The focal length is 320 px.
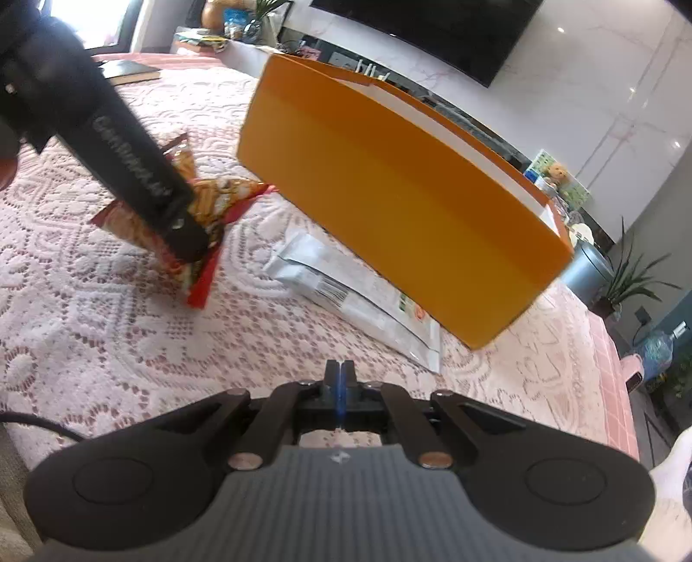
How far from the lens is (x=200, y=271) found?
15.7 cm

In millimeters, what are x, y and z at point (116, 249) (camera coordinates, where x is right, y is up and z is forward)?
(-143, 27, 168)

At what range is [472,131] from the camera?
5.200ft

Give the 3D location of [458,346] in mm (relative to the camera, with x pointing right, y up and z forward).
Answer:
(93, -44, 245)

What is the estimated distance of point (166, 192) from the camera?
82 mm

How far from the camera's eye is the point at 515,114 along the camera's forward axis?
1.383 metres

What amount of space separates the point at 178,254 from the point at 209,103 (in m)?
0.362

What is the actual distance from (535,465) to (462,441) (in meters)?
0.020

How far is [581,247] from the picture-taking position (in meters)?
1.268

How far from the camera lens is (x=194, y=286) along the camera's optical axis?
0.521 ft

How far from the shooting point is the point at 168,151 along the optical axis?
0.151 m

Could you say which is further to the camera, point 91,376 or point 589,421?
point 589,421

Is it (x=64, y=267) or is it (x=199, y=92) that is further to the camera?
(x=199, y=92)

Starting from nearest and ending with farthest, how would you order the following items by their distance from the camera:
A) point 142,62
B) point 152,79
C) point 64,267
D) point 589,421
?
point 64,267
point 589,421
point 152,79
point 142,62

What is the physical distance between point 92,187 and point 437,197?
0.856 feet

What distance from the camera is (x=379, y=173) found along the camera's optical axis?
22.2 cm

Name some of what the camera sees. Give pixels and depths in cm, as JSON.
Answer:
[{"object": "barcode", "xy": [332, 290], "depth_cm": 22.4}]

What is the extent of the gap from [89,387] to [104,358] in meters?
0.018
